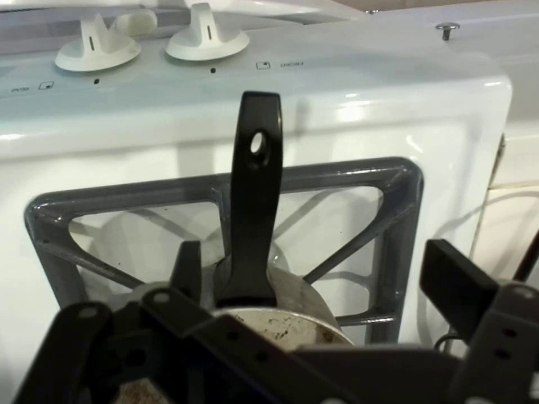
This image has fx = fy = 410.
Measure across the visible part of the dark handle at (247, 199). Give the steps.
True size: about 2.1 cm
Endpoints: (230, 199), (278, 201)
Apparent size = sqrt((278 - 230)^2 + (201 - 199)^2) = 48 px
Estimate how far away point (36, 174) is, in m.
0.259
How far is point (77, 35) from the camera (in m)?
0.347
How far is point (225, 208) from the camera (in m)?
0.259
